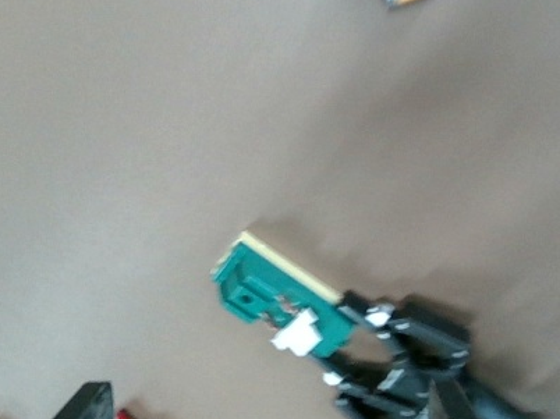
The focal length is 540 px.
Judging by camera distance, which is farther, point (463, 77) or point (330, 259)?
point (330, 259)

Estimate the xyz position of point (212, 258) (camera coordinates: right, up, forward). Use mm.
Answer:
(-57, -41, 464)

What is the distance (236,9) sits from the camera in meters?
0.367

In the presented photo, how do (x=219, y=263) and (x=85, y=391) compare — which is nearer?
(x=85, y=391)

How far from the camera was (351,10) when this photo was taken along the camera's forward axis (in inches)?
13.90

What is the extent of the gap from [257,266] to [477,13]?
0.784 ft

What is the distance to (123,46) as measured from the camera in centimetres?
39.4

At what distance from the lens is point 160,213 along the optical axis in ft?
1.485

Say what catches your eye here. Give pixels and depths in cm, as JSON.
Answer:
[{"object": "switch", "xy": [277, 291], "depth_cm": 41.6}]

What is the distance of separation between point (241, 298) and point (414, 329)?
13.6 cm

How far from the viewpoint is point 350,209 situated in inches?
16.54

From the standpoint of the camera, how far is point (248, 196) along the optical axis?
43.1 centimetres

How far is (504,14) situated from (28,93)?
13.90 inches

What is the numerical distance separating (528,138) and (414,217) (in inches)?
3.96

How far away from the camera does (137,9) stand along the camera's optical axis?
1.248ft

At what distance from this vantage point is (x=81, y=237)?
479 millimetres

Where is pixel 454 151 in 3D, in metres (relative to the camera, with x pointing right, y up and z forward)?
(0.126, 0.042, 0.383)
